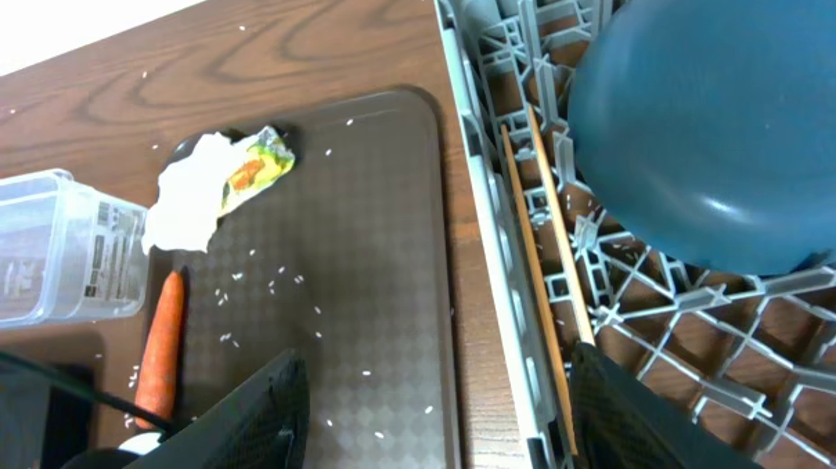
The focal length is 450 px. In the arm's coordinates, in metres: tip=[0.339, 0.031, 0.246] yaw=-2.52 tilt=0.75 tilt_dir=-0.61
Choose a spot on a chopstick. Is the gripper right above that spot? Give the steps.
Chopstick: at (548, 331)
Spot straight below the gripper: (542, 355)
Error right in the image ≈ 0.007 m
Error up in the image ≈ 0.016 m
Image right, in the arm's axes = (cos(yaw), sin(yaw)) = (cos(-2.52), sin(-2.52)) = (-0.813, -0.582)
Image up, in the arm's axes = (-sin(yaw), cos(yaw)) = (0.582, -0.813)
Move = error right · image right + error up · image up = 0.007 · (-0.813, -0.582) + 0.016 · (0.582, -0.813) = (0.004, -0.017) m
Goal = tip + move = (0.339, 0.031) + (0.004, -0.017) = (0.343, 0.014) m
Distance to move = √(0.004² + (-0.017)²) = 0.017 m
Lined up (within 0.02 m)? 0.017 < 0.02, so yes
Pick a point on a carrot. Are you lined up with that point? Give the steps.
Carrot: at (155, 393)
Spot straight below the gripper: (542, 355)
Error right in the image ≈ -0.328 m
Error up in the image ≈ -0.038 m
Image right, in the arm's axes = (cos(yaw), sin(yaw)) = (cos(-2.52), sin(-2.52)) = (-0.813, -0.582)
Image up, in the arm's axes = (-sin(yaw), cos(yaw)) = (0.582, -0.813)
Move = error right · image right + error up · image up = -0.328 · (-0.813, -0.582) + (-0.038) · (0.582, -0.813) = (0.245, 0.222) m
Goal = tip + move = (0.339, 0.031) + (0.245, 0.222) = (0.584, 0.253) m
Distance to move = √(0.245² + 0.222²) = 0.331 m
Lined up (within 0.02 m)? 0.331 ≥ 0.02, so no
